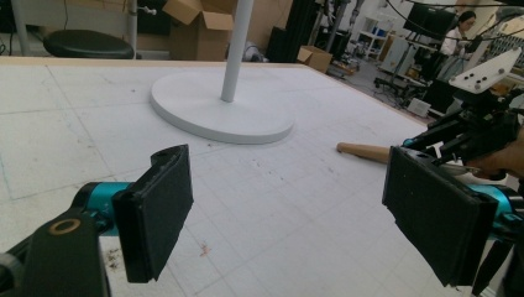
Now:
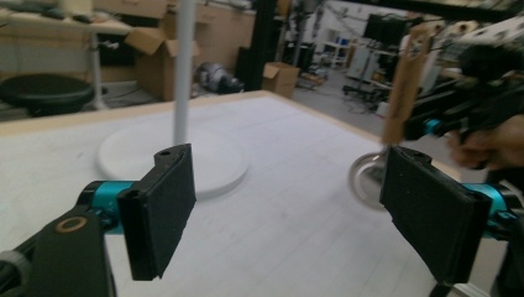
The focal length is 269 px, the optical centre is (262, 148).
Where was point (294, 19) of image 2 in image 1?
[333, 3]
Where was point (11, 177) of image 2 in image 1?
[74, 99]
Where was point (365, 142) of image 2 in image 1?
[406, 121]
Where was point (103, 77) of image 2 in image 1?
[137, 43]
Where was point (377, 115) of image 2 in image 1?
[408, 111]
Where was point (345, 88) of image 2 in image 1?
[377, 80]
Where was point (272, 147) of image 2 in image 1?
[315, 112]
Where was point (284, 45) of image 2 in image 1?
[319, 30]
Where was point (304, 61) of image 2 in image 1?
[337, 48]
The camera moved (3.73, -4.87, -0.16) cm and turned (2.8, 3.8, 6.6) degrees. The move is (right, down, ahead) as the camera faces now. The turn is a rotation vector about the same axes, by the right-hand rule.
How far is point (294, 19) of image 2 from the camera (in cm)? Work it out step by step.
In image 1: (333, 3)
Lens distortion: small
Without the rotation = (333, 3) rotated by (-2.8, -3.8, -6.6) degrees = (297, 15)
Disparity in y = 15 - 19 = -4 px, too small to triangulate
Depth ≈ 352.1 cm
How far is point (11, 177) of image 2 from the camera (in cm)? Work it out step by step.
In image 1: (74, 99)
Lens distortion: small
Without the rotation = (74, 99) rotated by (-2.8, -3.8, -6.6) degrees = (43, 134)
Disparity in y = 134 - 177 = -43 px
Pixels from centre = 134 - 148 = -14 px
Depth = (focal length · move down - pixels from centre · move ahead) / disparity = (269 · (-4.87) - (-14) · (-0.16)) / (-43) = (-1310.03 - 2.24) / (-43) = -1312.27 / (-43) = 30.5 cm
